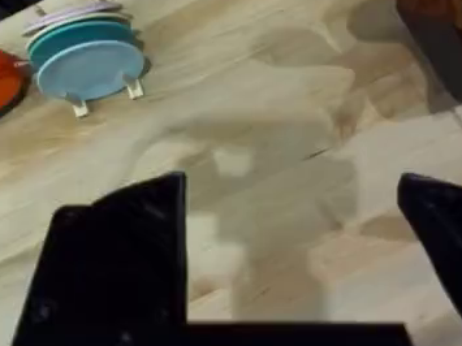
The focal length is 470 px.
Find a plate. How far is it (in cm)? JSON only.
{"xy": [83, 73], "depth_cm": 50.1}
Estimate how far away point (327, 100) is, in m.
0.551
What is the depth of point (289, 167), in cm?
54.7
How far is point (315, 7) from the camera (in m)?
0.563
